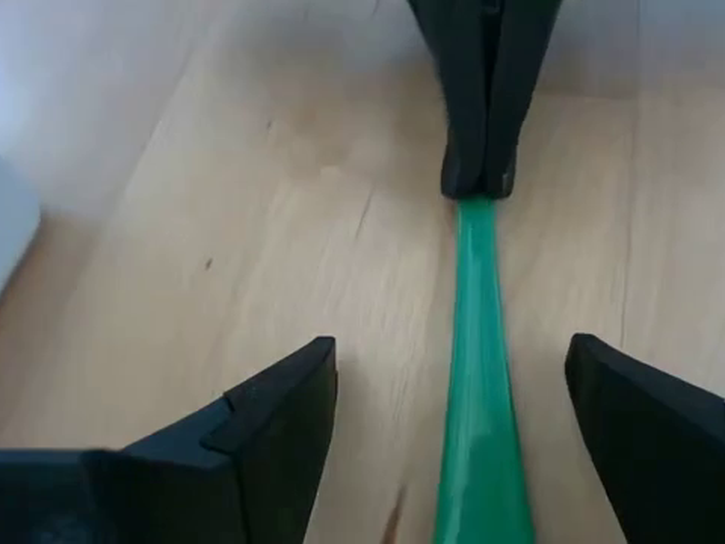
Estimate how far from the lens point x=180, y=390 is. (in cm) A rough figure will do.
12 cm
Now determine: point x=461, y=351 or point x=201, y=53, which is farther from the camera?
point x=201, y=53
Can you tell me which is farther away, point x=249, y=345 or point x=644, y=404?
point x=249, y=345
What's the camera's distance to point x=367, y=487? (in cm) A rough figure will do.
10 cm
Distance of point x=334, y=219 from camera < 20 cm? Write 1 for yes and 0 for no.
1
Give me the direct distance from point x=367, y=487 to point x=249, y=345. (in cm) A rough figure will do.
4 cm
